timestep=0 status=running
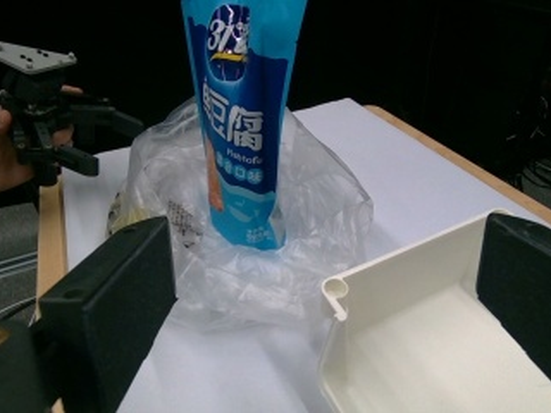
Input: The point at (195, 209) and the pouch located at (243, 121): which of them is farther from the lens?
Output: point at (195, 209)
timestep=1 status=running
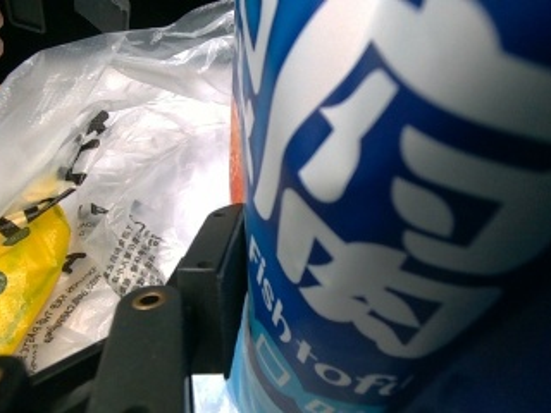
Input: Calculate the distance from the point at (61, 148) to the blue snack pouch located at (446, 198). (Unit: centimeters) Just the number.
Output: 16.4
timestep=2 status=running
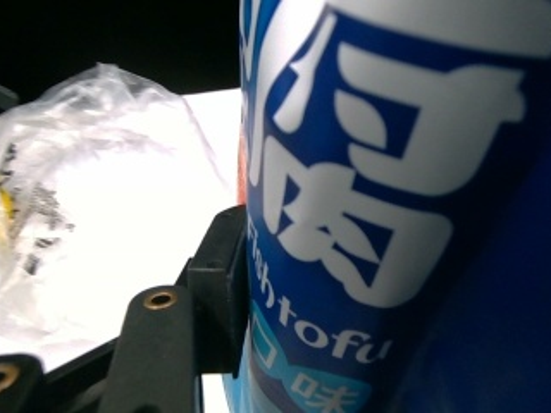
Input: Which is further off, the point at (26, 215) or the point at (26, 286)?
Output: point at (26, 215)
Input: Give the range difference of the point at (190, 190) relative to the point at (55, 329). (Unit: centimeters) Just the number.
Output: 15.9
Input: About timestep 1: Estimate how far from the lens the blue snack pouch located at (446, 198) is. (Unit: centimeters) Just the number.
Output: 3.0
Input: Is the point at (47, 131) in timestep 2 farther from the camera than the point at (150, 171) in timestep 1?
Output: yes
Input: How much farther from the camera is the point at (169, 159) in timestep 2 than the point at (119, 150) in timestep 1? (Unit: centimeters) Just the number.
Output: 28.0
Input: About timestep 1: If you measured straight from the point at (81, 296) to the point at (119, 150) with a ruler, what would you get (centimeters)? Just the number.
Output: 7.4
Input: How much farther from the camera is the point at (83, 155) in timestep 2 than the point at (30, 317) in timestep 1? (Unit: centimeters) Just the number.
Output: 29.8
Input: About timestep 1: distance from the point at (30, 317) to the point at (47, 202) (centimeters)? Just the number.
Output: 5.0
